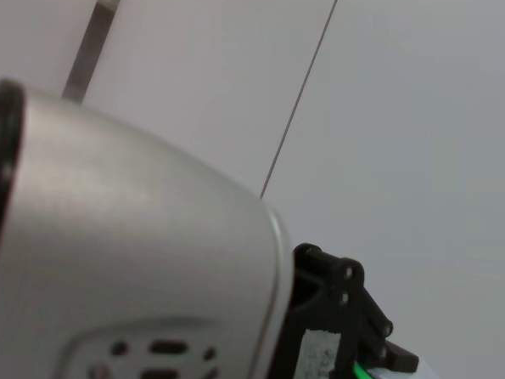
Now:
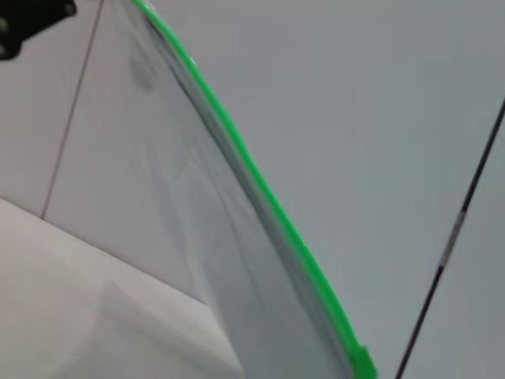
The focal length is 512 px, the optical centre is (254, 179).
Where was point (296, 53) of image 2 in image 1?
[464, 245]
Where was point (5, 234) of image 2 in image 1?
out of view
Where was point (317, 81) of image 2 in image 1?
[489, 276]
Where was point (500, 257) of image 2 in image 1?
out of view
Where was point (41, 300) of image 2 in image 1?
out of view
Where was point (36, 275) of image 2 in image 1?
out of view
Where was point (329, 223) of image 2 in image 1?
out of view
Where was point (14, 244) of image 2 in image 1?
out of view
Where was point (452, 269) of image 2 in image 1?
out of view
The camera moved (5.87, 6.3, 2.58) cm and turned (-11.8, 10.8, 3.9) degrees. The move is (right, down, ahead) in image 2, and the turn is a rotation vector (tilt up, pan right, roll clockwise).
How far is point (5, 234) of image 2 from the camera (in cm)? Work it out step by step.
Match in image 1: out of view, so can't triangulate
Depth ≈ 50.6 cm
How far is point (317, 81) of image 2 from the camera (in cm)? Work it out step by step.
Match in image 1: (489, 276)
Lens distortion: small
With the camera's turn undone = (489, 276) rotated by (11.8, -10.8, -3.9) degrees = (380, 155)
Disparity in y = 155 − 81 = 74 px
Pixels from centre = 155 − 179 = -24 px
Depth = (focal length × move down − pixels from centre × move ahead) ÷ disparity = (512 × 6.3 − (-24) × 2.58) ÷ 74 = (3225.6 − (-61.92)) ÷ 74 = 3287.52 ÷ 74 = 44.4 cm
